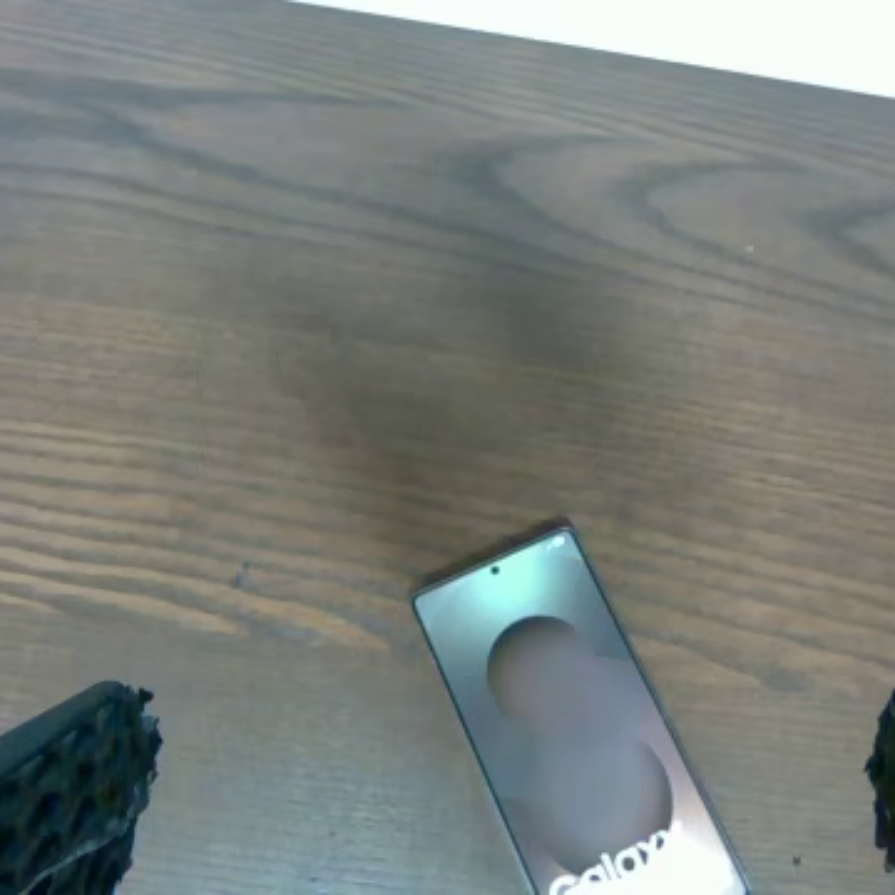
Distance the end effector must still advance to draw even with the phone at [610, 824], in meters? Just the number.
0.148
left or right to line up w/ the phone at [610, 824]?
right
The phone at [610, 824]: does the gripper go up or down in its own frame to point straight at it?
down
